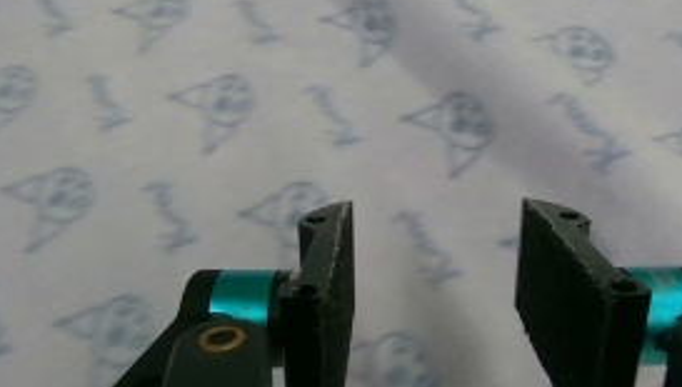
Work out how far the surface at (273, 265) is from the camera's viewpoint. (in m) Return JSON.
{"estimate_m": 0.157}
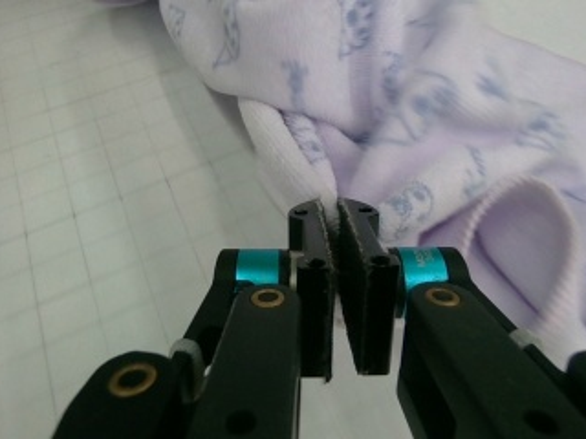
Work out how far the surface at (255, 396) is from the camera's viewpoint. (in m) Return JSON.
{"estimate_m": 0.050}
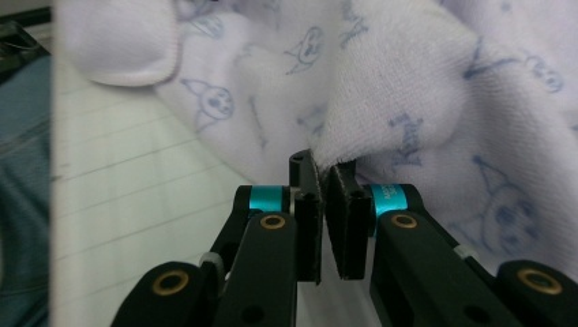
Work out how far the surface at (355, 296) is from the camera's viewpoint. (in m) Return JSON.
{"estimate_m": 0.118}
